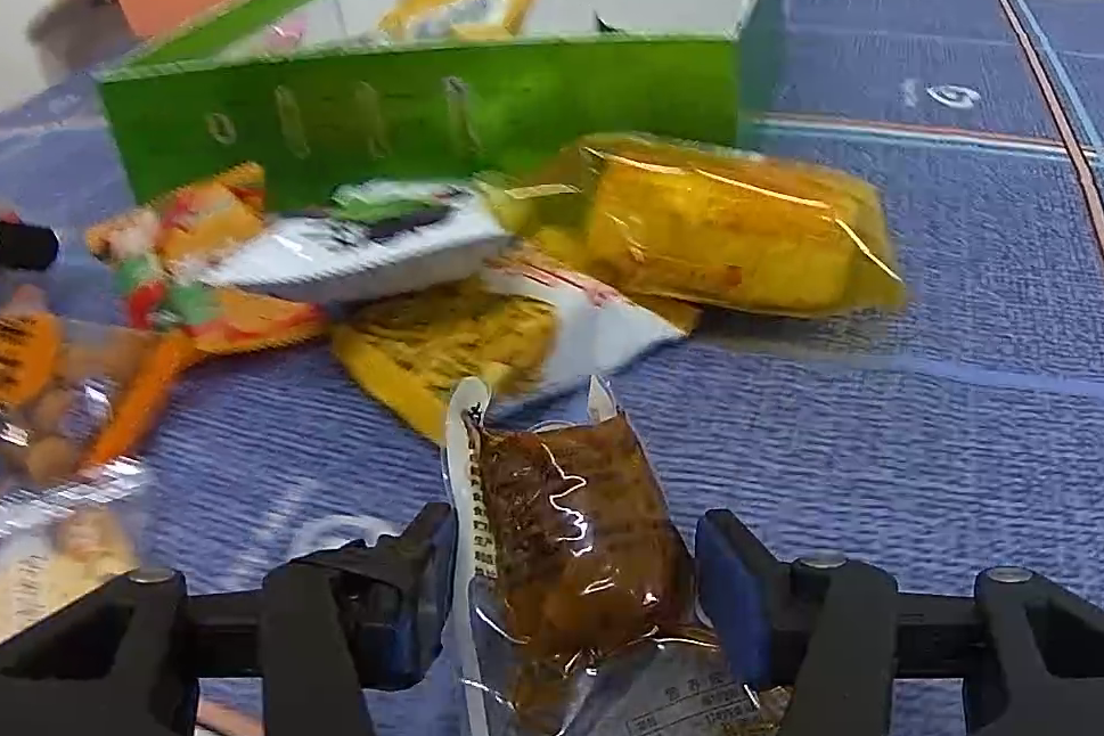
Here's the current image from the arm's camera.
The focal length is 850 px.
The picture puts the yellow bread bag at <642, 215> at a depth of 22.4 centimetres.
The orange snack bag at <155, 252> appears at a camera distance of 26.9 centimetres.
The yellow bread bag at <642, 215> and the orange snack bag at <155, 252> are 17.0 centimetres apart.
